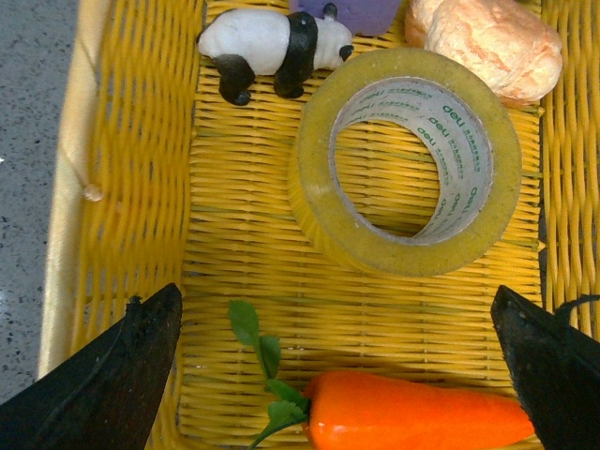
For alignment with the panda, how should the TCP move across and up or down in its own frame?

left: 3.4 centimetres and up: 5.6 centimetres

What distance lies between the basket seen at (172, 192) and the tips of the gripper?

12.2 centimetres

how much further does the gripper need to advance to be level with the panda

12.1 centimetres

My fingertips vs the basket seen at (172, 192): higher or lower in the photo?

lower

